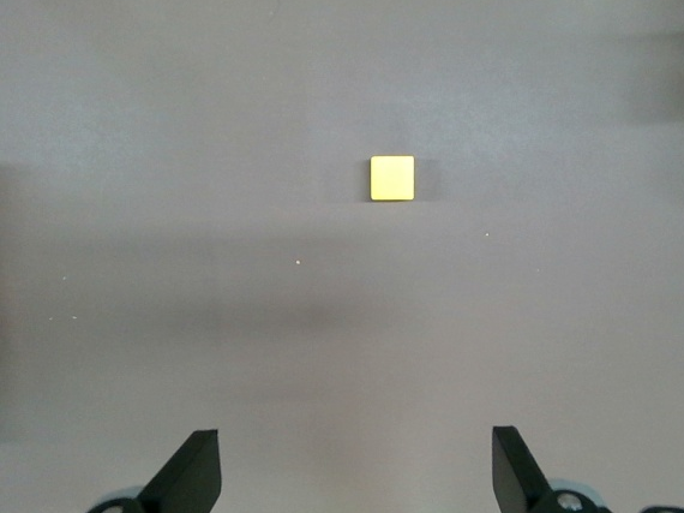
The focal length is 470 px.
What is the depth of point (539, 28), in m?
0.542
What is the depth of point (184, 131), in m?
0.569
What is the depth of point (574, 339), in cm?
61.7
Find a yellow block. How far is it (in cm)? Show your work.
Pixel: (393, 172)
Edge pixels: (393, 156), (393, 200)
Span in the image = 200 - 156 = 44 px
Physical span ≈ 4.9 cm
Distance from the camera = focal length × physical span / span in the image = 470 × 4.9 / 44 = 52.3 cm
